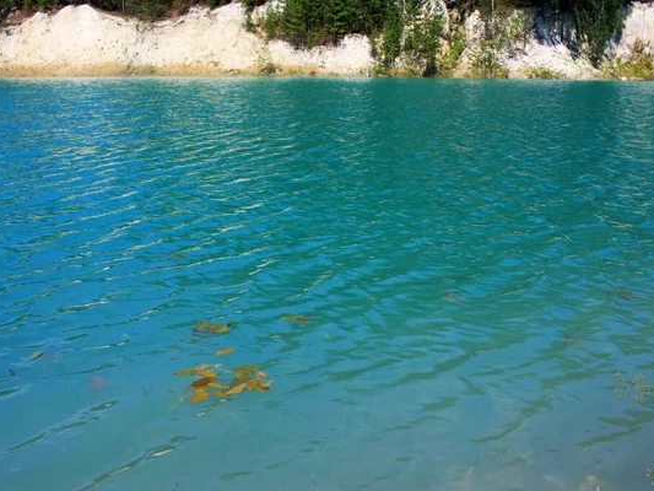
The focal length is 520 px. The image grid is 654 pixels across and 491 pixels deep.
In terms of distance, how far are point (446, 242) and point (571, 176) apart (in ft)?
33.5

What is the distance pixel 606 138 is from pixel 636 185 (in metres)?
11.1

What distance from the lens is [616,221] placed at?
16.0 m

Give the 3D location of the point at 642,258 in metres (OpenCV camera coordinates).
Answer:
(7.91, 0.32, 13.18)

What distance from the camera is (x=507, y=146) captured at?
27.0 meters

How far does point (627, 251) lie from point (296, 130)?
71.9ft

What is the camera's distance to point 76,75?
7750 cm

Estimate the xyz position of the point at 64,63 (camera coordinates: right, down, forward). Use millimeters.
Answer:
(-39719, -27551, 78733)

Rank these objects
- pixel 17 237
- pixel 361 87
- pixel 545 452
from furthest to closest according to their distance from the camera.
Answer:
pixel 361 87
pixel 17 237
pixel 545 452

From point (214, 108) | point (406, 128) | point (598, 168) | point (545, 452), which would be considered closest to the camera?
point (545, 452)

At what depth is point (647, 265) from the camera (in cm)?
1275

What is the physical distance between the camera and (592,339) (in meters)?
9.61

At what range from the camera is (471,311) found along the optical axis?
34.6 feet

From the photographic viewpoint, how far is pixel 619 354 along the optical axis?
361 inches

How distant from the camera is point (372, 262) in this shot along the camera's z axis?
42.6 feet

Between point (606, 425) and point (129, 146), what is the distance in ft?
82.8

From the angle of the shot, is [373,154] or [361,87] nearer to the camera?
[373,154]

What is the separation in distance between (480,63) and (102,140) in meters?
63.0

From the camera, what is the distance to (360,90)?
2253 inches

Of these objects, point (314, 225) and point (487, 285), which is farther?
point (314, 225)

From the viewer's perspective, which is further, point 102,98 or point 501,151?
point 102,98

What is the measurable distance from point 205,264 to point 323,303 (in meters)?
3.61

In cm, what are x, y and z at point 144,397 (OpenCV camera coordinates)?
(-280, 232, 799)
